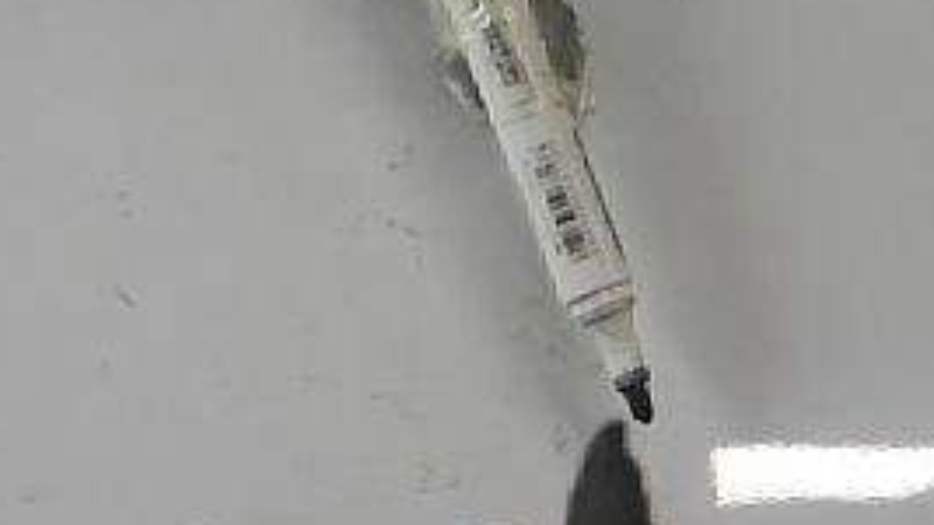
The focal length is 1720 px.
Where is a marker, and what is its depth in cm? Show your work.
Pixel: (515, 61)
Endpoints: (477, 108), (587, 73)
Size in the image = √((587 - 477)² + (108 - 73)²) = 115 px
True size ≈ 2.4 cm
Distance = focal length × true size / size in the image = 1720 × 2.4 / 115 = 35.9 cm
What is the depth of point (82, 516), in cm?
34.0
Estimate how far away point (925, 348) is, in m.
0.342
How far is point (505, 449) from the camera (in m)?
0.340
